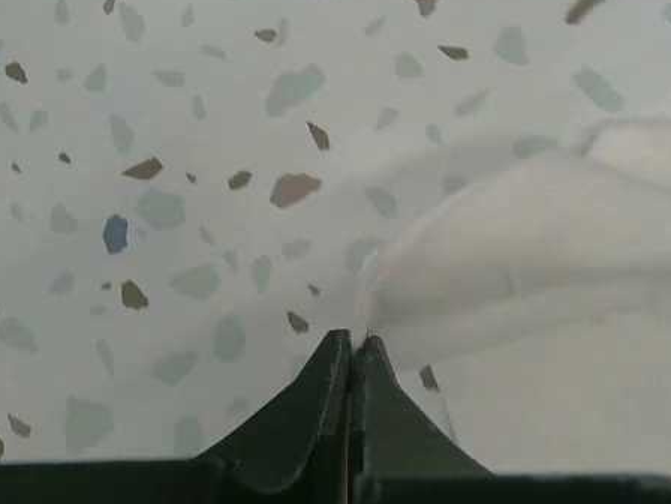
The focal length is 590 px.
Let me check the distance from the spot at pixel (369, 321) to the spot at pixel (430, 257). I need it in cm.
=> 3.3 cm
How far back from the lens is the spot at pixel (339, 459), in cm?
=> 8.1 cm
is the camera less than 10 cm away from the spot at pixel (369, 321)
Write 1 for yes and 0 for no.
=> 0
What distance is the spot at pixel (430, 257) from the camera at, in cm?
=> 20.4 cm
